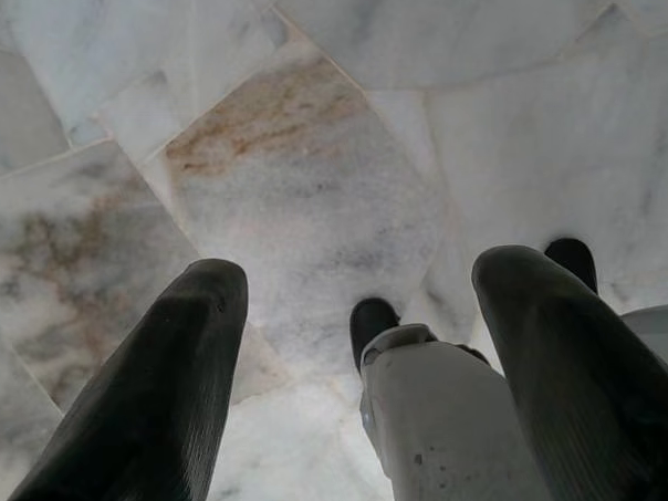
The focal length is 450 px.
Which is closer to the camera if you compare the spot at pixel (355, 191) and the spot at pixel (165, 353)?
It looks like the spot at pixel (165, 353) is nearer.

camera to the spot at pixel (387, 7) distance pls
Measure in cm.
I'd estimate 59.3 cm.

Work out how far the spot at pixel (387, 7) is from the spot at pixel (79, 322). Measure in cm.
About 61.2 cm apart.

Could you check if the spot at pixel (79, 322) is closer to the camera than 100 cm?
yes

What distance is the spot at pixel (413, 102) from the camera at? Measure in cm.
It's roughly 60.2 cm from the lens.

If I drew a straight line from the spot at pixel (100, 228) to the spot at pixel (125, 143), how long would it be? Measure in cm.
About 12.5 cm.

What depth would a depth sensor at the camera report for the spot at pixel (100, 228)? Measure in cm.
The depth is 62.8 cm.

